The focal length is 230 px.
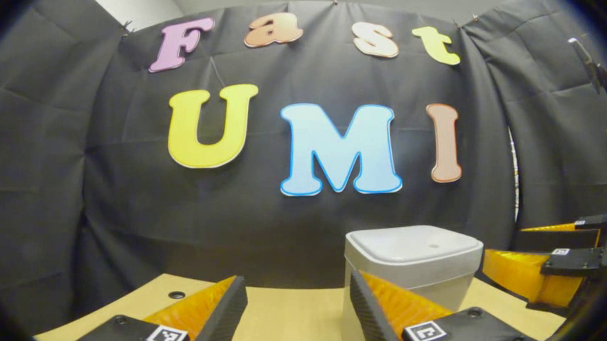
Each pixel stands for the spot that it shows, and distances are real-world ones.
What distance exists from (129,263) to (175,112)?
0.753m

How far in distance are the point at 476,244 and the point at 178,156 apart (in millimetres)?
889

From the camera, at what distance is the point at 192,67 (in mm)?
776

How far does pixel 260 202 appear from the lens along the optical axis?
736 millimetres

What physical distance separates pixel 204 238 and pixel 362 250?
59.7cm

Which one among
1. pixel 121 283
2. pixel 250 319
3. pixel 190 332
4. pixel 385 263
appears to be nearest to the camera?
pixel 190 332

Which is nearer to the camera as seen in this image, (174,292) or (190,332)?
(190,332)

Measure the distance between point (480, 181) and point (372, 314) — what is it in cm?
102.6

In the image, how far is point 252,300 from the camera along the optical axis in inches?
23.87

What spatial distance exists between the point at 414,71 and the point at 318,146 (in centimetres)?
59.9

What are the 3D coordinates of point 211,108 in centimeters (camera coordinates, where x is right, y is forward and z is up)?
(-33.6, 76.6, 26.3)

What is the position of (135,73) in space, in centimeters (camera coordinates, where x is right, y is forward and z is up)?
(-78.2, 76.3, 53.1)

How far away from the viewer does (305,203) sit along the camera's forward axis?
2.440 ft

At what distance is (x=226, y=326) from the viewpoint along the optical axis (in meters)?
0.089

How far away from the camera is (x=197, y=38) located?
2.609 ft

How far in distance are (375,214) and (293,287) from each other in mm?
419

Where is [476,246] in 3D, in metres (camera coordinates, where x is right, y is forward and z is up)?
(0.289, 0.277, -0.139)

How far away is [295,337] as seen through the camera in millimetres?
417

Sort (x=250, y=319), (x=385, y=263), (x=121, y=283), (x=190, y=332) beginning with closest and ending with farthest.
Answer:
(x=190, y=332) < (x=385, y=263) < (x=250, y=319) < (x=121, y=283)

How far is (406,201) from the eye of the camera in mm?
763

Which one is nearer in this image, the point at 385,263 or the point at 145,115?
the point at 385,263

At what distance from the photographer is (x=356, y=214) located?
2.456ft
